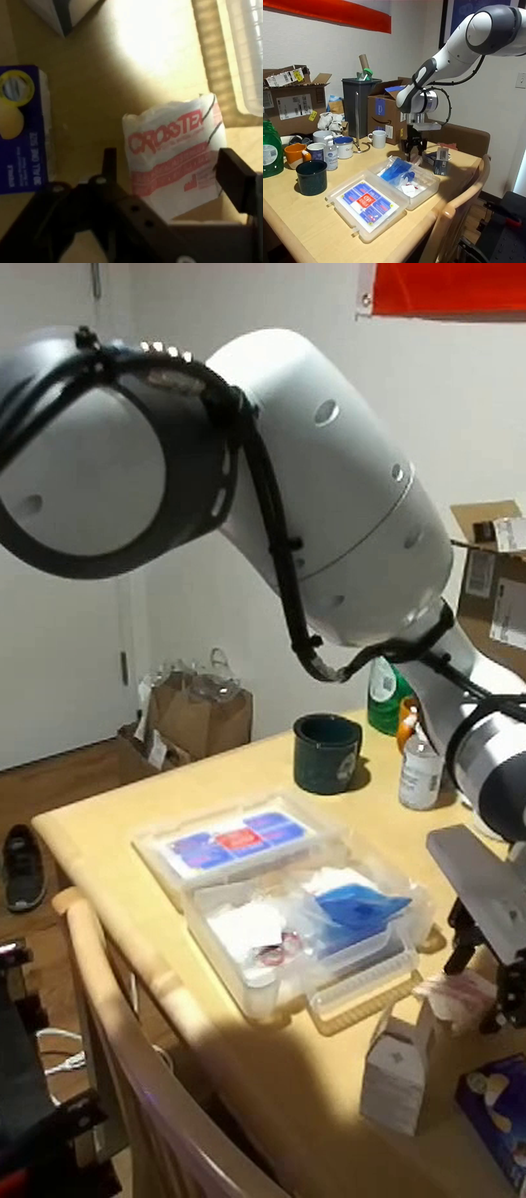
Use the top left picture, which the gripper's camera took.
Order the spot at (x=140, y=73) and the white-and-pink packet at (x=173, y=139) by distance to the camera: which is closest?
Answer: the white-and-pink packet at (x=173, y=139)
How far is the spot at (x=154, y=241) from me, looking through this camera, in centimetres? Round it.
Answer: around 8 centimetres
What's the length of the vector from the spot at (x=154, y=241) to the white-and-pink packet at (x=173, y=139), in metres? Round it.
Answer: around 0.09 metres
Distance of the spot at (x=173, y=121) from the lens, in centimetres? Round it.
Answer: around 16 centimetres
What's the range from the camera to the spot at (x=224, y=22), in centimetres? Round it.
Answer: around 19 centimetres
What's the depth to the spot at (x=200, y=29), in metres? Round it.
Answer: around 0.19 metres
